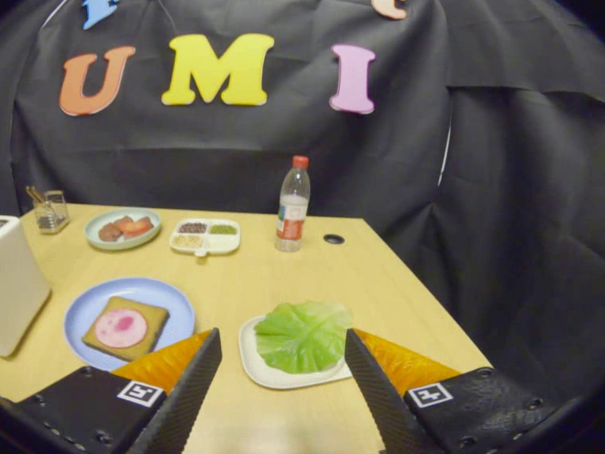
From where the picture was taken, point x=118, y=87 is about 58.1 centimetres away.
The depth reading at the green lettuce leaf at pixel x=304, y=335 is 32.6 centimetres.
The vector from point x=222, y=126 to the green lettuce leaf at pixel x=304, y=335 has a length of 75.2 centimetres.
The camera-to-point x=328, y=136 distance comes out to 84.1 centimetres.
